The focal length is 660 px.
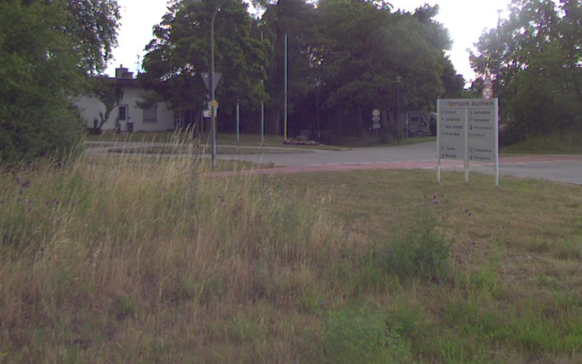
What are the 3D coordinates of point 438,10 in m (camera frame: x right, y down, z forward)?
(16.04, -18.04, 71.32)

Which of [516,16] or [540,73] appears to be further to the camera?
[516,16]

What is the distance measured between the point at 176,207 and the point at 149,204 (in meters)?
0.31

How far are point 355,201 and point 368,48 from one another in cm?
4808

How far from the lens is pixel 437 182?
549 inches

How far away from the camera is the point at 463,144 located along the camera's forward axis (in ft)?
46.4

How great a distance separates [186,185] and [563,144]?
29.2 metres

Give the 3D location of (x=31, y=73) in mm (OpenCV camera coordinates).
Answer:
(-4832, -1932, 11865)

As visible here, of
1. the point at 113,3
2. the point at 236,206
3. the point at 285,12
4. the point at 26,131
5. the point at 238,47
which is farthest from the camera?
the point at 285,12

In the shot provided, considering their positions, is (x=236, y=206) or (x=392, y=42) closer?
(x=236, y=206)

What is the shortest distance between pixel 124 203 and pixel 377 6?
169ft

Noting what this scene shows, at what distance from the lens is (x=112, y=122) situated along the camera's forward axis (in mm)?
53689

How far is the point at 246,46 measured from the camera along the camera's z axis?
33310 mm

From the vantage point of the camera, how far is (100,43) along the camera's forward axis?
69.3ft

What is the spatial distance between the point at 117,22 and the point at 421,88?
38839mm

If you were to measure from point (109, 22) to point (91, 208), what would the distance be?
15033 mm

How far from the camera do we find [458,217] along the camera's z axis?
28.6ft

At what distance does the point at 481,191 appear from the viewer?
11.7 metres

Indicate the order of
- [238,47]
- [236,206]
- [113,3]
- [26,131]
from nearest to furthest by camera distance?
[236,206] < [26,131] < [113,3] < [238,47]

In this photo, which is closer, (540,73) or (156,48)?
(540,73)

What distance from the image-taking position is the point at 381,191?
1147 centimetres

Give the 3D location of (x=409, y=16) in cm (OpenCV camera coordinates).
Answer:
(1122, -1511, 6211)

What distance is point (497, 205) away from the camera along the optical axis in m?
9.82
